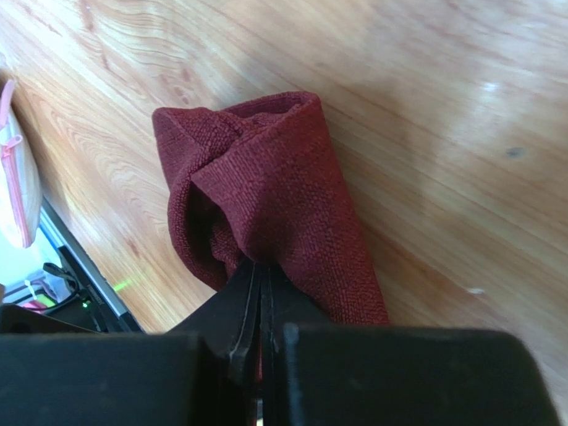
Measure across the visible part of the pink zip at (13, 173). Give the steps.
Physical size ≈ 9.0 cm
Edges: (10, 138), (18, 228)
Size in the image = √((18 − 10)² + (228 − 138)²) = 90 px
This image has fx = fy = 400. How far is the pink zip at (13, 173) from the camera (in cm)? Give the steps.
Distance from the camera = focal length × physical size ÷ size in the image = 400 × 9.0 ÷ 90 = 40.0 cm
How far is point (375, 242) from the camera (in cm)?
12.2
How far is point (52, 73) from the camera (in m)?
0.288
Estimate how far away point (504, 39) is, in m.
0.077
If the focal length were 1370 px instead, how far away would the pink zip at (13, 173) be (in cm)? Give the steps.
Distance from the camera = focal length × physical size ÷ size in the image = 1370 × 9.0 ÷ 90 = 137.0 cm
